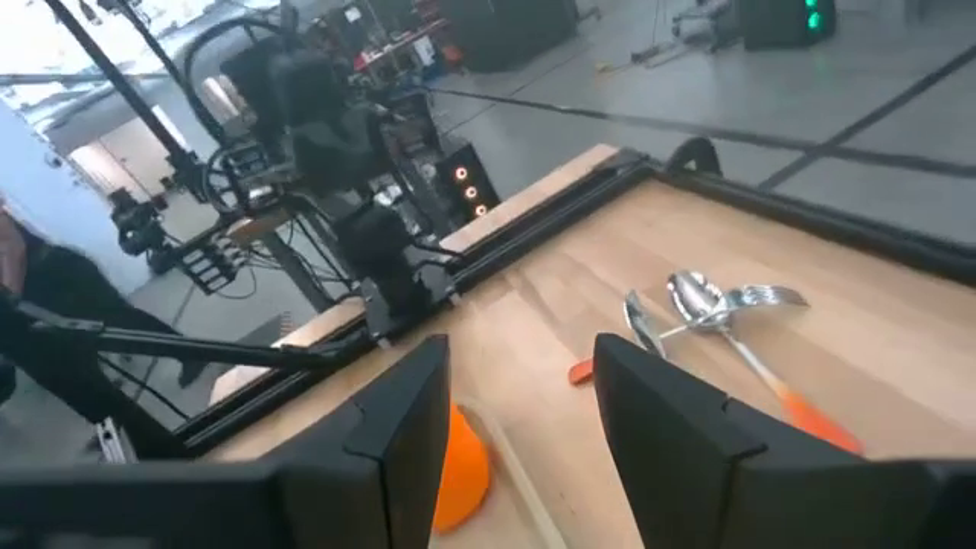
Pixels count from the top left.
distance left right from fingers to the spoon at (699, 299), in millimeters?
right by 170
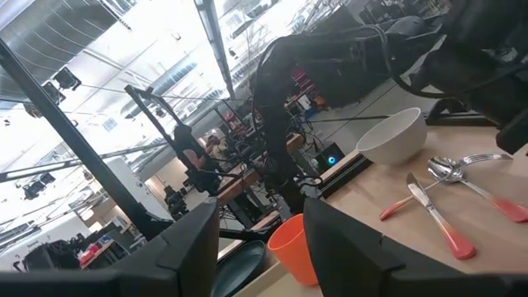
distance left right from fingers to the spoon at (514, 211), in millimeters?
right by 307
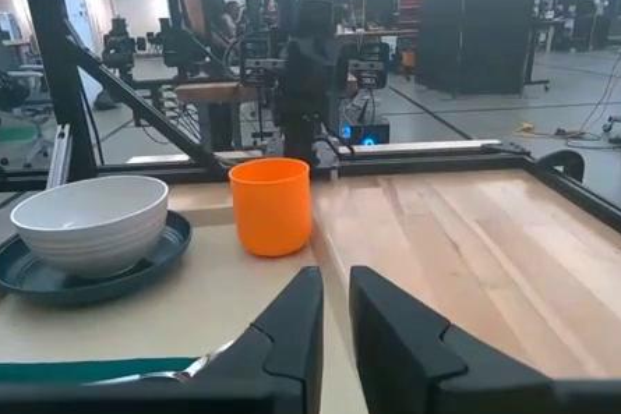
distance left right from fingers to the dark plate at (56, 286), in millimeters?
left by 252
